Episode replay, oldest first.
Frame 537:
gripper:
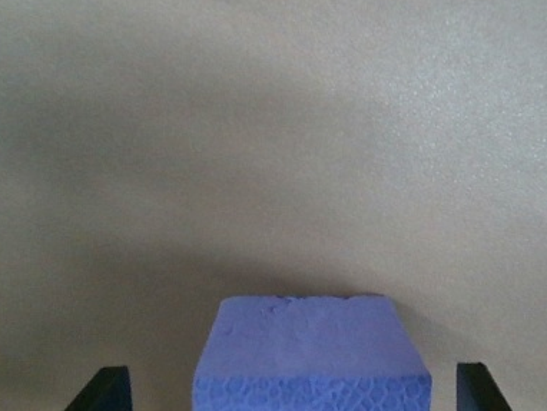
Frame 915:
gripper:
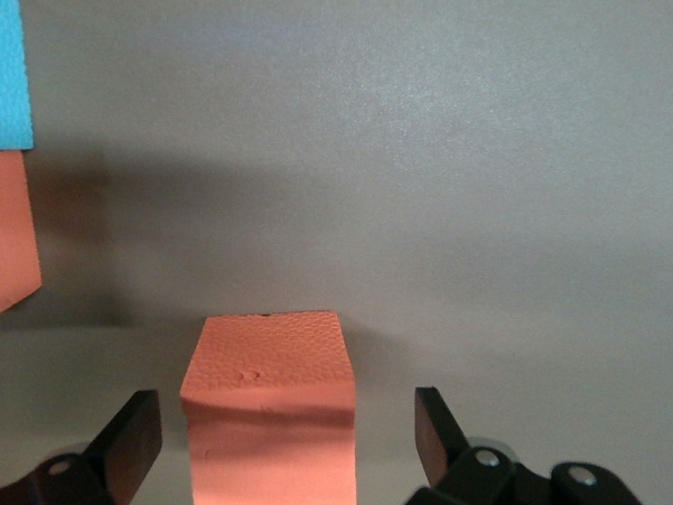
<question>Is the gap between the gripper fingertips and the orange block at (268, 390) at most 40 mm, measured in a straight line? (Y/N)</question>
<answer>Y</answer>
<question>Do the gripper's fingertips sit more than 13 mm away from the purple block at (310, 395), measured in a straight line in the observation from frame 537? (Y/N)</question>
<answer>Y</answer>
